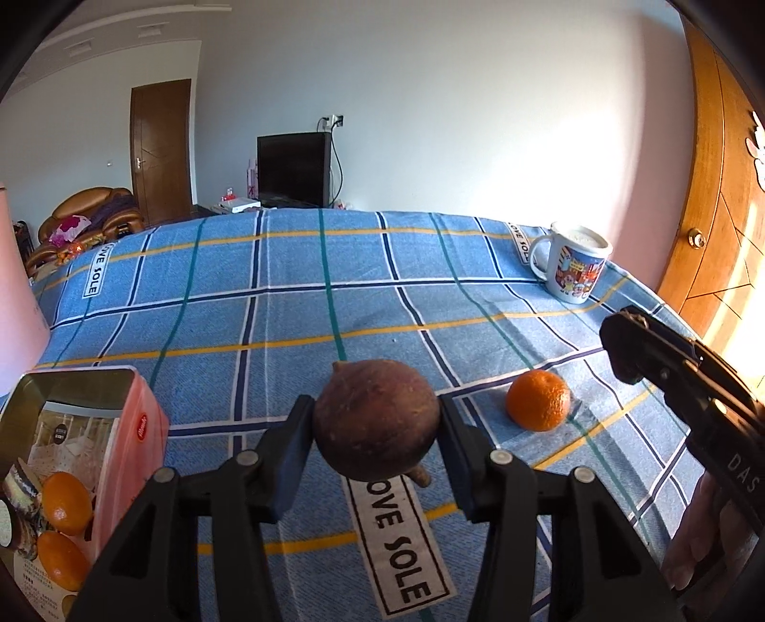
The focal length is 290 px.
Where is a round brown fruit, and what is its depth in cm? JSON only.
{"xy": [377, 420], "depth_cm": 8.9}
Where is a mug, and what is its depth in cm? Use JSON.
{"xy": [574, 268], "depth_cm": 31.8}
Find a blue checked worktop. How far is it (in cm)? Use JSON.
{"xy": [287, 306], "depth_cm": 27.2}
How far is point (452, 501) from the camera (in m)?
0.136
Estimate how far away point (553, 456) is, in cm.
15.7
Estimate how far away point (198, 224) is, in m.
0.303
